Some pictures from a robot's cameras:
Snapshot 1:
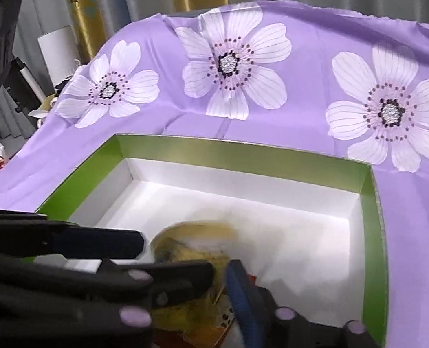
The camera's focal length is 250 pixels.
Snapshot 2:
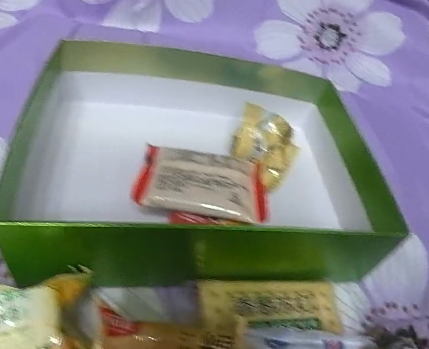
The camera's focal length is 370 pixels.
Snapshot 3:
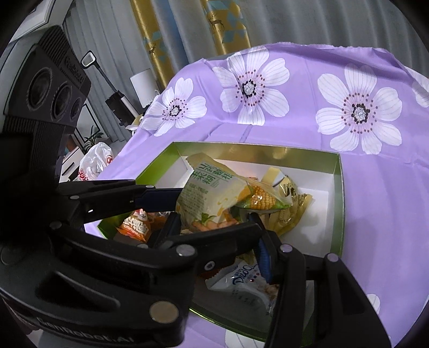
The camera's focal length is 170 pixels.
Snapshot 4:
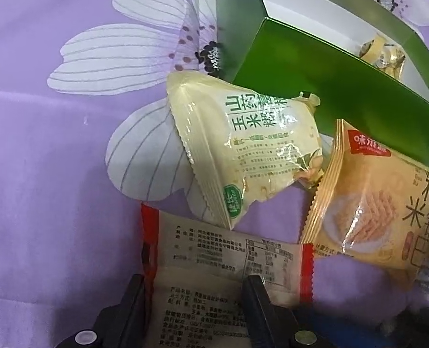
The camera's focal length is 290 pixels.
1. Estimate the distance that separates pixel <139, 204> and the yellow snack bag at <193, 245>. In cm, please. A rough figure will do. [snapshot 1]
Close to 16 cm.
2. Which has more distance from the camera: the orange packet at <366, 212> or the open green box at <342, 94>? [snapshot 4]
My answer is the open green box.
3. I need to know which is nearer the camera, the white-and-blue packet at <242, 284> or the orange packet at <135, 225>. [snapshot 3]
The white-and-blue packet is closer.
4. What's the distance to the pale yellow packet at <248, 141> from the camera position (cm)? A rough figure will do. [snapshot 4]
14 cm, roughly.
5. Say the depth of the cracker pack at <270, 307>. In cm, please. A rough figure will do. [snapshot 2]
That's 22 cm.
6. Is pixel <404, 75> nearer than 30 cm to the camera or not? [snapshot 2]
no
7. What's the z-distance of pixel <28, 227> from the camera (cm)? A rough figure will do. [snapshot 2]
About 17 cm.
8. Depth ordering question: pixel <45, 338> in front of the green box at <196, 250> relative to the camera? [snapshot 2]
yes
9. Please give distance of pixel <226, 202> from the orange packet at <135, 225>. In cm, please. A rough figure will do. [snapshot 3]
Roughly 14 cm in a straight line.
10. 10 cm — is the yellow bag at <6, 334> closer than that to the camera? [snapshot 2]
no
